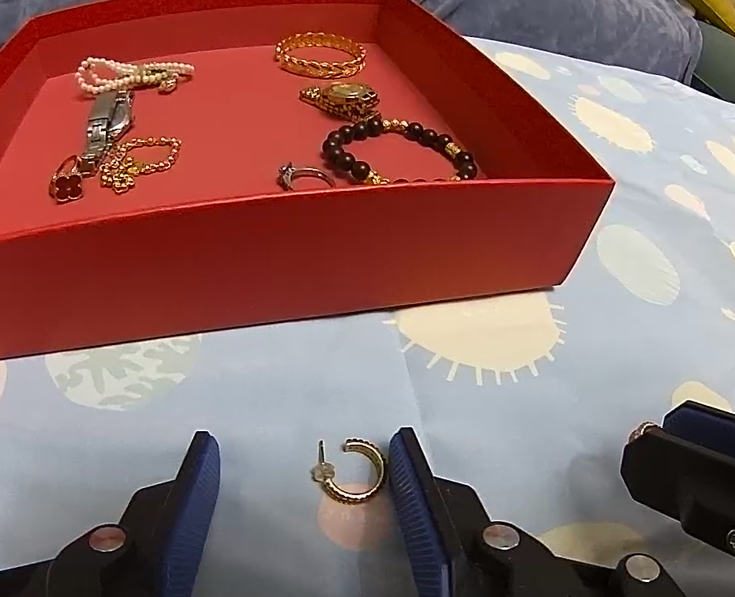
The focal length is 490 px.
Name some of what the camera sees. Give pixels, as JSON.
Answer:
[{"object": "loose gold hoop earring", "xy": [350, 471]}]

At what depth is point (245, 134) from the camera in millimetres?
220

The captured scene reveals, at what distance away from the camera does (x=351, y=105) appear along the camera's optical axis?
0.756ft

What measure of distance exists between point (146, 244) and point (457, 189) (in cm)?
8.1

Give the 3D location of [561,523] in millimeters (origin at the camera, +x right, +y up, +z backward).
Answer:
(56, -61, -120)

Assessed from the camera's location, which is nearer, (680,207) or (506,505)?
(506,505)

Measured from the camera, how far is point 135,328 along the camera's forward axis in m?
0.133

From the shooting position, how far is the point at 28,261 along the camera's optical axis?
0.102m

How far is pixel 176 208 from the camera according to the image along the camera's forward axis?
0.349 feet

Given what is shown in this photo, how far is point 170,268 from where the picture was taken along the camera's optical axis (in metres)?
0.120

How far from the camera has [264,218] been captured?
0.117m

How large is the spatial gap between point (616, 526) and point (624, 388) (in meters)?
0.051

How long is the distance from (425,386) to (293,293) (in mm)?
48

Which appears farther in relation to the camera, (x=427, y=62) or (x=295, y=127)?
(x=427, y=62)

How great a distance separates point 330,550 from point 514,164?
160 millimetres

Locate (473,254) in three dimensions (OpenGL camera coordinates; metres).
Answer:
(0.033, 0.014, -0.149)

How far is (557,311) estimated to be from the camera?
172 millimetres

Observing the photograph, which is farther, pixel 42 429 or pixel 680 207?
pixel 680 207
